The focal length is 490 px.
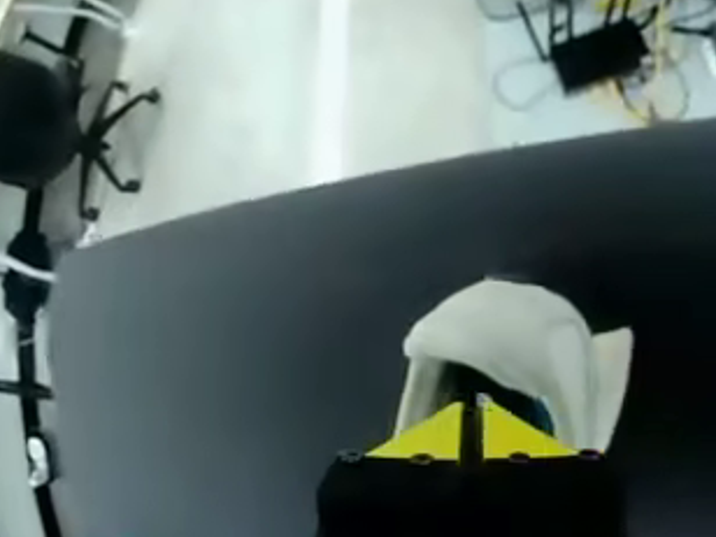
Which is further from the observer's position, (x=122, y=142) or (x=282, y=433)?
(x=122, y=142)

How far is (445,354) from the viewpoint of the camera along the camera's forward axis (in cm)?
15.8

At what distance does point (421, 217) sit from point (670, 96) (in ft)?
2.497

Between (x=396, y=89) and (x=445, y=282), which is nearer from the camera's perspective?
(x=445, y=282)

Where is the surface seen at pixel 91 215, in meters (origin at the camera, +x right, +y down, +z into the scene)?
(-1.242, -0.205, 2.017)

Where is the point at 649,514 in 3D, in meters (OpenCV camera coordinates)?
(0.142, 0.135, 0.200)

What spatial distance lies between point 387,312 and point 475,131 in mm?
887

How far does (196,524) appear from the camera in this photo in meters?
0.390

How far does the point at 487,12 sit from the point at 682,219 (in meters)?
0.897

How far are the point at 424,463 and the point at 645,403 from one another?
17.2 cm

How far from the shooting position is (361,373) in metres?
0.304

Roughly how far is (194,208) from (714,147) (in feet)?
5.313

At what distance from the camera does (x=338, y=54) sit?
1.356m

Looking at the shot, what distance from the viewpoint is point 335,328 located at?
318 mm

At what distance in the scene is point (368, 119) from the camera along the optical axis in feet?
4.120

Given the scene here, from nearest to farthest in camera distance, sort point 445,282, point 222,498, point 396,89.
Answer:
point 445,282
point 222,498
point 396,89

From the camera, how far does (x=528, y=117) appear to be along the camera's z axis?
35.99 inches

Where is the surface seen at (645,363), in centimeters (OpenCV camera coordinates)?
(14.0, 5.1, 21.2)

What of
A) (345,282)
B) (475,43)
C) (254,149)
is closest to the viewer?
(345,282)

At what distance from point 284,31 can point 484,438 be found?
1.653 metres

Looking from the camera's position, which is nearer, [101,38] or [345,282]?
[345,282]

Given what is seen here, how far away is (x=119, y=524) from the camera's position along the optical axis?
0.474 m

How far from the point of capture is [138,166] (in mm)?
1896
